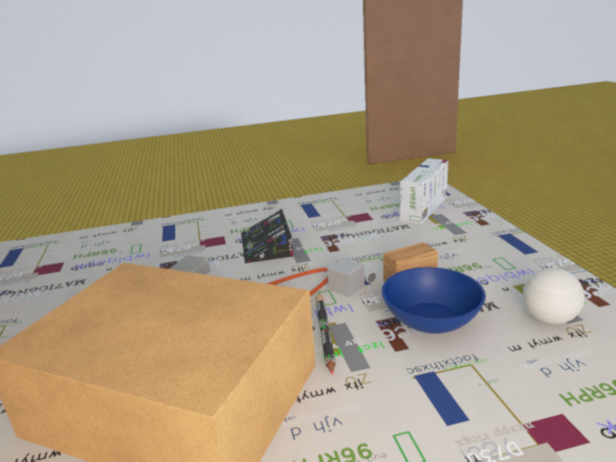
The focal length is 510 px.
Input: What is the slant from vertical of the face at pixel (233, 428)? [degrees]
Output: 0 deg
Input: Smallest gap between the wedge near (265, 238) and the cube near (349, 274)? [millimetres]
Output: 97 mm
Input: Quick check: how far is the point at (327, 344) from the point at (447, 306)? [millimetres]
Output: 149 mm
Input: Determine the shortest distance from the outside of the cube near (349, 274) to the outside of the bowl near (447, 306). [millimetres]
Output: 46 mm
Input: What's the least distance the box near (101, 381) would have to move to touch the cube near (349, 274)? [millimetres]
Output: 127 mm
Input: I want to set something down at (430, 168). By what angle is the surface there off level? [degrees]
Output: 1 deg
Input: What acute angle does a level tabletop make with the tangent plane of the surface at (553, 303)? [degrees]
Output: 75 deg
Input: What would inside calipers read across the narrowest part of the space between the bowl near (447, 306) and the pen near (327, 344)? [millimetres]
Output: 64 mm
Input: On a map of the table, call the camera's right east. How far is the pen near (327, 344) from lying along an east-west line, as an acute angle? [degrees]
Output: 86 deg
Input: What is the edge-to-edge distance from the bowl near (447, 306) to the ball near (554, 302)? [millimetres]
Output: 40 mm
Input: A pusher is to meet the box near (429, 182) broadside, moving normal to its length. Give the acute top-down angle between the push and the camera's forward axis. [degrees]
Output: 59 deg
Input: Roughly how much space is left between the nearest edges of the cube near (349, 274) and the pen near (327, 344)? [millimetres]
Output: 23 mm
